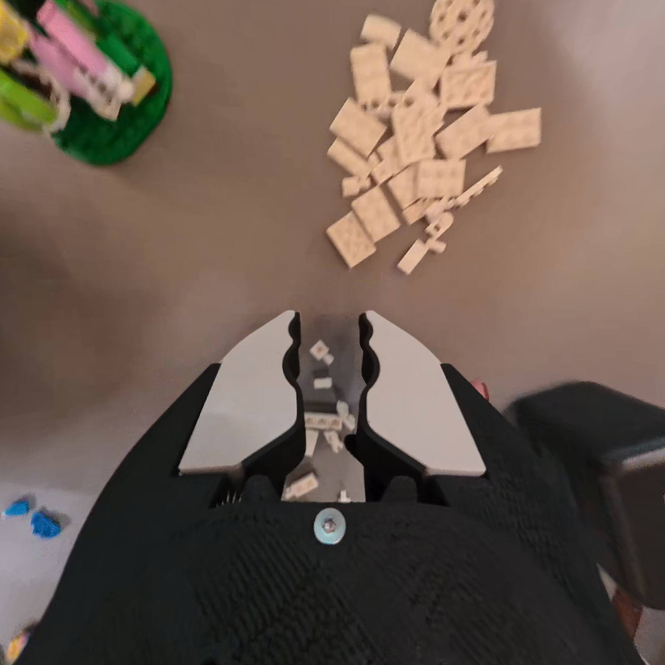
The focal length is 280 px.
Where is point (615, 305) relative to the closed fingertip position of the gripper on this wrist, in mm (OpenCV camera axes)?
(153, -6, 6)

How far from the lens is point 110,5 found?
0.449ft

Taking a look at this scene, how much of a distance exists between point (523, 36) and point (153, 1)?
0.598 ft

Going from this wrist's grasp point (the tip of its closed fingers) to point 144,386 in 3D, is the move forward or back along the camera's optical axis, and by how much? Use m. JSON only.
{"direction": "forward", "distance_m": 0.031}

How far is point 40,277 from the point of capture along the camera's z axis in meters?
0.167

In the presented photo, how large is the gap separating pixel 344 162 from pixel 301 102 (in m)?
0.038

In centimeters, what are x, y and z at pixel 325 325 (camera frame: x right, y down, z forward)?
(-0.4, -0.4, 16.2)

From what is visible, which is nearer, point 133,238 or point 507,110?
point 507,110

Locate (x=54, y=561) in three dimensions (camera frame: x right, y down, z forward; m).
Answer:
(-0.201, 0.166, 0.202)

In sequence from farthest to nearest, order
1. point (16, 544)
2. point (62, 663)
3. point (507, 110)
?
point (16, 544)
point (507, 110)
point (62, 663)

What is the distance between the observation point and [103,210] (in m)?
0.159

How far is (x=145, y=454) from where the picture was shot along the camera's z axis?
0.216 feet

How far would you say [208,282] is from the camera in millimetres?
162

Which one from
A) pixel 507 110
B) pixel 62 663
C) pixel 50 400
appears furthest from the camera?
pixel 50 400

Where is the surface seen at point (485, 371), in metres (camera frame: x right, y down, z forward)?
(0.088, 0.023, 0.161)

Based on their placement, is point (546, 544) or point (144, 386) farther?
point (144, 386)

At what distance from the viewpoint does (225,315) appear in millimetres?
165

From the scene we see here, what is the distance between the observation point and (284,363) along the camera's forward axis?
0.309 feet

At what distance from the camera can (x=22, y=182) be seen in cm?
15.8

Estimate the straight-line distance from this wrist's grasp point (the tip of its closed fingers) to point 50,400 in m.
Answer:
0.193

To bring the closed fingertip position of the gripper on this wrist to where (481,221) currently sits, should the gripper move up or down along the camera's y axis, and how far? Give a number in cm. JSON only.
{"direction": "up", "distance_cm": 5.0}

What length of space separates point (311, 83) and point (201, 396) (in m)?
0.160

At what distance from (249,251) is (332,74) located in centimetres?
9.7

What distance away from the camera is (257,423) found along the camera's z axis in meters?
0.073

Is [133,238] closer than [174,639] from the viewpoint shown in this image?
No

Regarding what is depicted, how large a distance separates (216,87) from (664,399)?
11.68 inches

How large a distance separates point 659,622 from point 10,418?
0.444 meters
